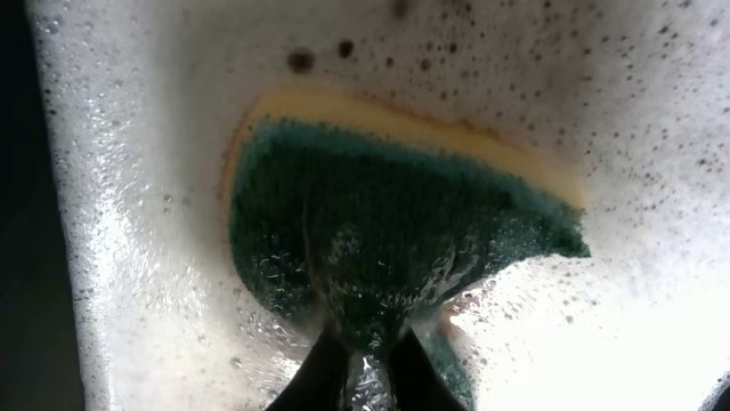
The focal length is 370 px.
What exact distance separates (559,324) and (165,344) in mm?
104

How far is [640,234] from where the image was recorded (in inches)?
3.55

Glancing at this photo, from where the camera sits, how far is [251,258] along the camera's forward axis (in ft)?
0.275

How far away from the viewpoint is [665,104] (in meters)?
0.077

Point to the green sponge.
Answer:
[376, 217]

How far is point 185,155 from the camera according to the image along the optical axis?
3.02 inches

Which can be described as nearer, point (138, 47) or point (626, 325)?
point (138, 47)

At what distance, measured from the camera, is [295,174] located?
0.246 feet

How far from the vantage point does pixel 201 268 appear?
3.42 inches

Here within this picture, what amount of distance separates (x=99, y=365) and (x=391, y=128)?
0.095 meters

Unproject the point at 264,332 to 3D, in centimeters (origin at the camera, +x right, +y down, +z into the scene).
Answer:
(-2.6, 3.2, 9.3)

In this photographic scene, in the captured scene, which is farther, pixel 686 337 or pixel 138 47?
pixel 686 337

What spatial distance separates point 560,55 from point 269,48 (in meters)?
0.056

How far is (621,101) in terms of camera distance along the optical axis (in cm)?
7.7

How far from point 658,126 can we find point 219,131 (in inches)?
3.66

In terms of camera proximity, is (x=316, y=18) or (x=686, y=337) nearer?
(x=316, y=18)

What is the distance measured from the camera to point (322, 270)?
0.263ft

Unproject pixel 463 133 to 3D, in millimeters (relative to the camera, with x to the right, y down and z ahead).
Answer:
(19, -15, 73)
